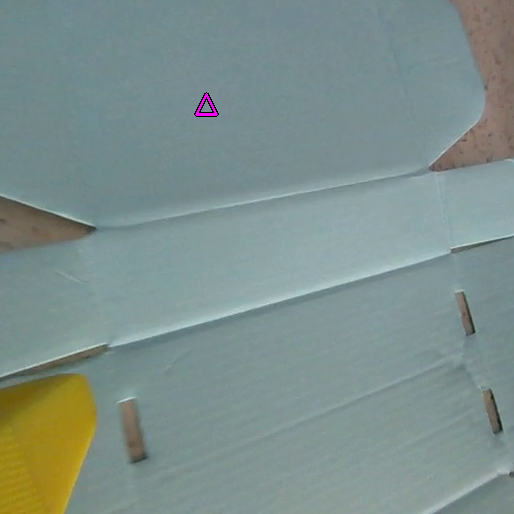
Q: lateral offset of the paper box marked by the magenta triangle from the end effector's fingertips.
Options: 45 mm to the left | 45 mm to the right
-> 45 mm to the left
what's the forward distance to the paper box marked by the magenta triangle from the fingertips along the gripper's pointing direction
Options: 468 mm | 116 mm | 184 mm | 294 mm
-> 116 mm
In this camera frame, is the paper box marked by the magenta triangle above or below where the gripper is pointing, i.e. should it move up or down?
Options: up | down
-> up
